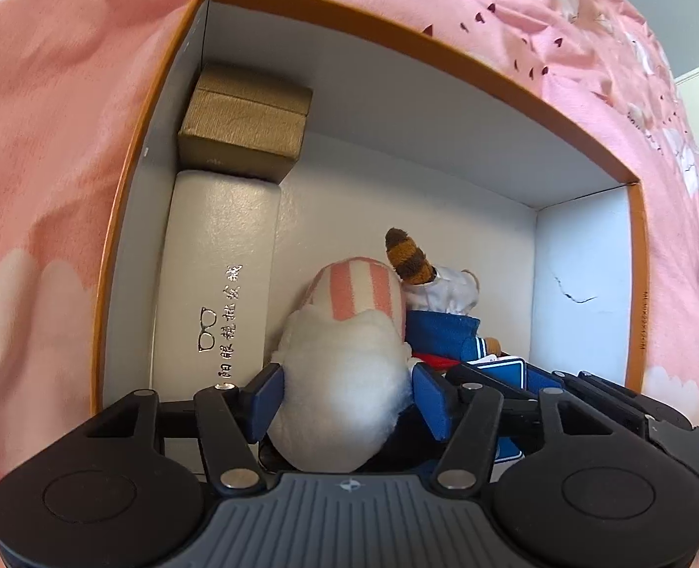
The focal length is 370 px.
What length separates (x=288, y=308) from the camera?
0.214 m

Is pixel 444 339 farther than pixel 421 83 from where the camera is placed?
Yes

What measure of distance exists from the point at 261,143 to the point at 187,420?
12.4 centimetres

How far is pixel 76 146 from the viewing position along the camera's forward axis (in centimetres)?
12.6

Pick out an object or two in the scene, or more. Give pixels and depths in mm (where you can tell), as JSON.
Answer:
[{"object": "orange-rimmed box", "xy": [398, 52], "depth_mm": 144}, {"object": "soft toy", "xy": [342, 363], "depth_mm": 145}, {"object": "white glasses case", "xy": [219, 274]}]

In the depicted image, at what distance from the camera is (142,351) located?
0.142 meters

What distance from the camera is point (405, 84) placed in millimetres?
168

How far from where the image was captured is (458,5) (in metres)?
0.270

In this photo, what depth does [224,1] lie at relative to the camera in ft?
0.368

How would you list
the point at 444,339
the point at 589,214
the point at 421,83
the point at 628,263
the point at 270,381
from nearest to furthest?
1. the point at 270,381
2. the point at 421,83
3. the point at 444,339
4. the point at 628,263
5. the point at 589,214

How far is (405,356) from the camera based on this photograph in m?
0.160

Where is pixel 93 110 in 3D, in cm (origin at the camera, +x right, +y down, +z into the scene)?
(-12.7, -8.6, 13.5)

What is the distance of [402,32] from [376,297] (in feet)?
0.399

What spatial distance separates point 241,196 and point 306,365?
0.094 metres

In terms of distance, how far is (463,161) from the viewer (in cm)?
24.5

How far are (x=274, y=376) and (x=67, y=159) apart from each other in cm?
13.4

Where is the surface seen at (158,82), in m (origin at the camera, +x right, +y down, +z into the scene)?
(-0.059, -0.062, 0.091)

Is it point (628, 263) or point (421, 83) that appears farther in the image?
point (628, 263)
